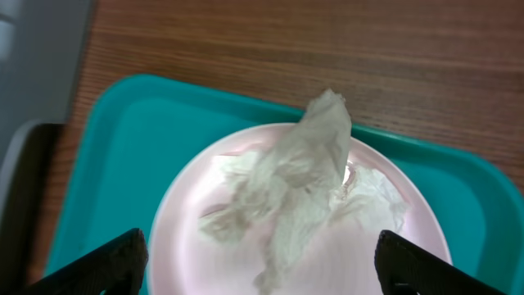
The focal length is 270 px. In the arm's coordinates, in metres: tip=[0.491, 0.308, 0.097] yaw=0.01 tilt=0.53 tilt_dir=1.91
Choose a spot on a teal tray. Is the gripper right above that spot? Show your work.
Teal tray: pixel (160, 117)
Where the gripper would land: (285, 205)
Error right in the image ≈ -0.101 m
Error up in the image ≈ 0.066 m
Image right, in the arm's axes = (cos(yaw), sin(yaw)) = (cos(0.01), sin(0.01)) = (1.000, 0.010)
Image up, in the arm's axes = (-sin(yaw), cos(yaw)) = (-0.010, 1.000)
Move = error right * image right + error up * image up = -0.101 * (1.000, 0.010) + 0.066 * (-0.010, 1.000) = (-0.102, 0.065) m
Goal = tip + move = (0.491, 0.308) + (-0.102, 0.065) = (0.389, 0.373) m
Length of the move = sqrt((-0.102)^2 + 0.065^2) = 0.121 m
Lined up (within 0.02 m)? 0.121 >= 0.02, so no
